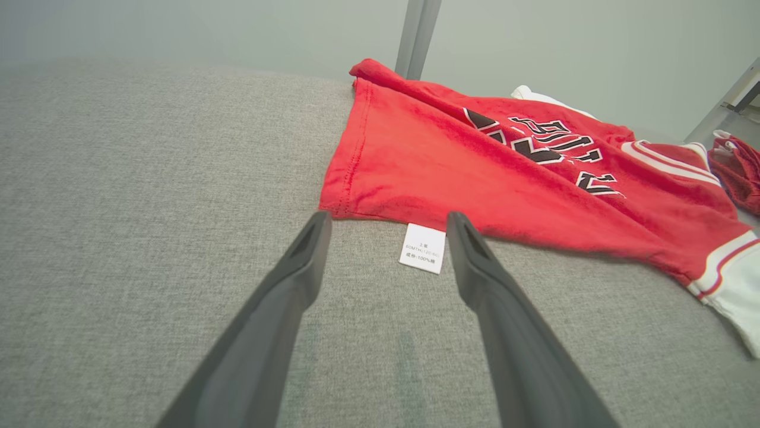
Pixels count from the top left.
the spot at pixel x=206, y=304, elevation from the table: 0.0 cm
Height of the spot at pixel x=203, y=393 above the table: 8.3 cm
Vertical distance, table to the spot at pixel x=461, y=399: 0.0 cm
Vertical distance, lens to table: 15.0 cm
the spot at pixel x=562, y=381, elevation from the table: 9.6 cm
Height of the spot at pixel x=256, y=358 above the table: 8.0 cm
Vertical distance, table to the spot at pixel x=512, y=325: 9.1 cm
